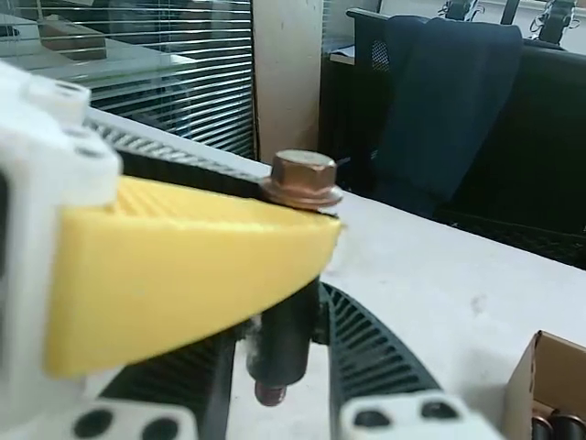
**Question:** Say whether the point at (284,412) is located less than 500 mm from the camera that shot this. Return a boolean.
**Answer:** True

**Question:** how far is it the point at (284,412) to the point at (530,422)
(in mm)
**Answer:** 128 mm.

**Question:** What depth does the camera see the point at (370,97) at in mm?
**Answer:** 609 mm.

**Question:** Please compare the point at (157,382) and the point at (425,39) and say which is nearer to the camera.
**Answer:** The point at (157,382).

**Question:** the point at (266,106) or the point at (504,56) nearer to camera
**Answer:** The point at (504,56).

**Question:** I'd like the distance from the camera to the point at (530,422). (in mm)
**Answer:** 199 mm.

